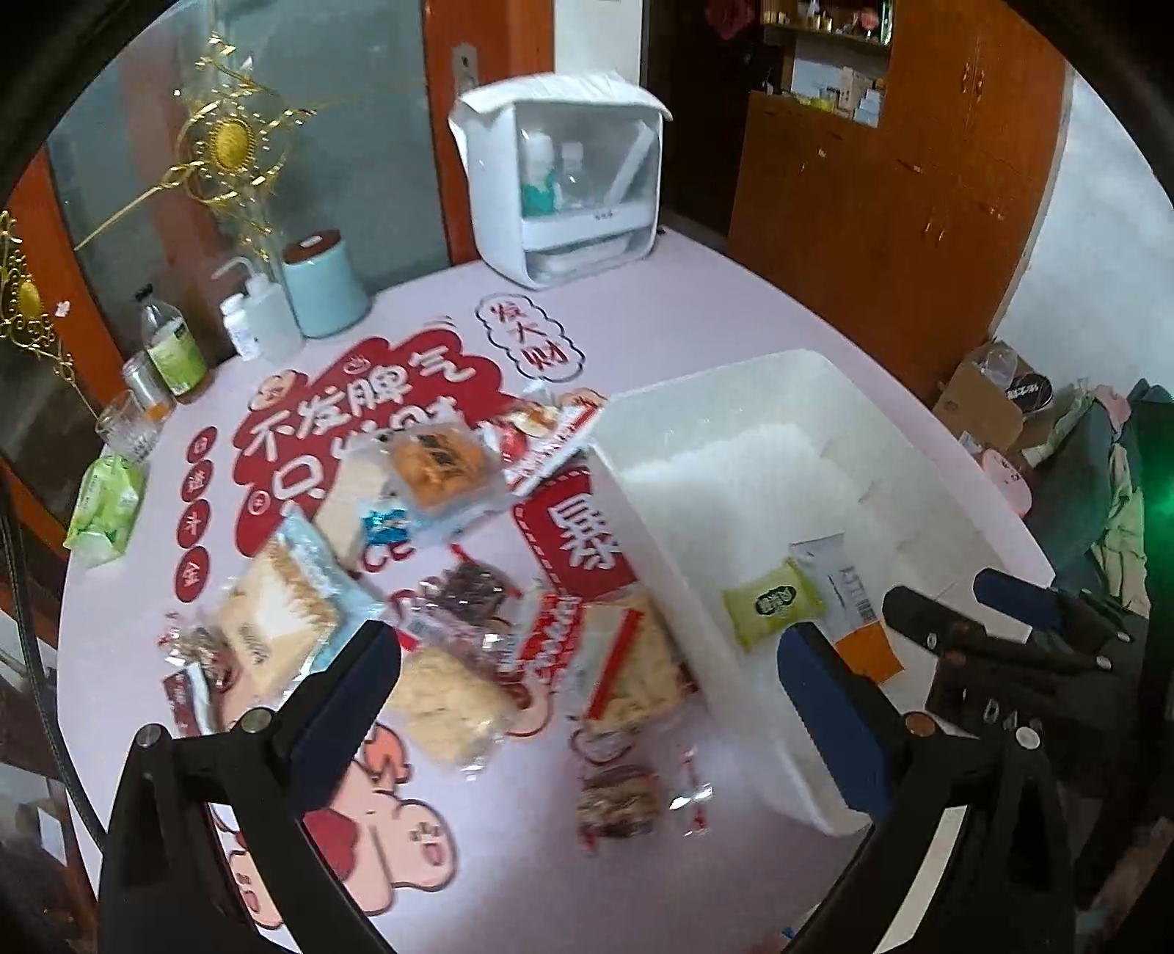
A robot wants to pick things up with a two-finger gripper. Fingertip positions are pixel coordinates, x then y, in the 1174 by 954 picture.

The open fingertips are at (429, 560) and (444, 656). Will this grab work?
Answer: No

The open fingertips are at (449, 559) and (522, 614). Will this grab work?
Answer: No

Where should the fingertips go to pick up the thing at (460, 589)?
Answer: [[470, 550], [481, 652]]

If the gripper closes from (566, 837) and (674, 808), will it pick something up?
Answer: Yes

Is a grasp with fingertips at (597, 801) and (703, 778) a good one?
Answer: No

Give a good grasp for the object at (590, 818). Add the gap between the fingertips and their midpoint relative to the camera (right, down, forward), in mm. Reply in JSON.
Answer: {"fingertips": [[599, 856], [614, 754]], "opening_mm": 71, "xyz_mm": [14, 191, 233]}

